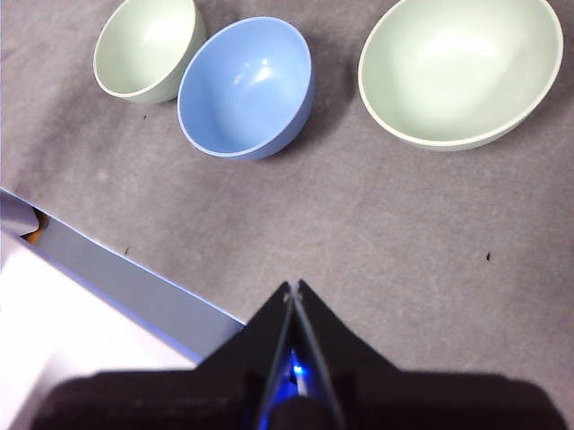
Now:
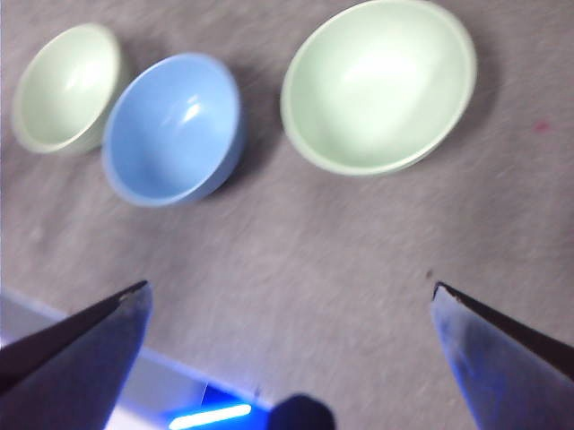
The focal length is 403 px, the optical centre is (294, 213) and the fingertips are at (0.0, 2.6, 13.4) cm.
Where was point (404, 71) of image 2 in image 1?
[485, 50]
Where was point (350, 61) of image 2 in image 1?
[428, 36]
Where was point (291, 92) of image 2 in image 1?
[365, 62]
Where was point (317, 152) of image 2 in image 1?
[385, 123]
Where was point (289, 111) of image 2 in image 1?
[361, 80]
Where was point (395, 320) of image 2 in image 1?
[447, 297]
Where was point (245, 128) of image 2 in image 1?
[313, 94]
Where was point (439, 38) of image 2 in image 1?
[526, 17]
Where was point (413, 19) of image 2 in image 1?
out of view
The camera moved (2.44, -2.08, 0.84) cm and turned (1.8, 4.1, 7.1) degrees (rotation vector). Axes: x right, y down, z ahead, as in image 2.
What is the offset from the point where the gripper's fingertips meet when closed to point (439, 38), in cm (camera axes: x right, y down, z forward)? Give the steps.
Match in image 1: (526, 17)
Lens distortion: small, but the point shifts too little to triangulate reliably
Depth ≈ 29.9 cm
Right of the camera ≈ 10.6 cm
Down from the camera ≈ -12.9 cm
From the fingertips = (right, down, depth) − fingertips = (10.6, -12.9, 29.9) − (0.0, 2.6, 13.4) = (10.6, -15.5, 16.5) cm
Between the fingers? no
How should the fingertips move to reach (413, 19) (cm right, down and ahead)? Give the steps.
Match in image 1: out of view, so can't triangulate
Depth ≈ 30.6 cm
Right of the camera = (x − centre x) × depth / focal length = (413 − 294) × 30.6 / 403 = 9.0 cm
Down from the camera = (y − centre y) × depth / focal length = (19 − 213) × 30.6 / 403 = -14.7 cm
From the fingertips = (right, down, depth) − fingertips = (9.0, -14.7, 30.6) − (0.0, 2.6, 13.4) = (9.0, -17.3, 17.2) cm
Between the fingers? no
